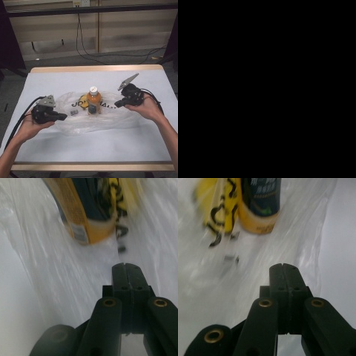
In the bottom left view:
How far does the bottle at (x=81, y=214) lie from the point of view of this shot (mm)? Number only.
140
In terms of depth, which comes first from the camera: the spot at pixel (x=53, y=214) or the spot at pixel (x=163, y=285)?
spot at pixel (x=163, y=285)
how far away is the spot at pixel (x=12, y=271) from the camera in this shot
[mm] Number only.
194
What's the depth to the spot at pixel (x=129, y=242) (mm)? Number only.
180
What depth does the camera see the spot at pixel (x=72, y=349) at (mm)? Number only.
51
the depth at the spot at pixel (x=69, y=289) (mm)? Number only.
179
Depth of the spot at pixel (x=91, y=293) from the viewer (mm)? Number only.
173
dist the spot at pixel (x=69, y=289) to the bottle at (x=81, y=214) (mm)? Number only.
81
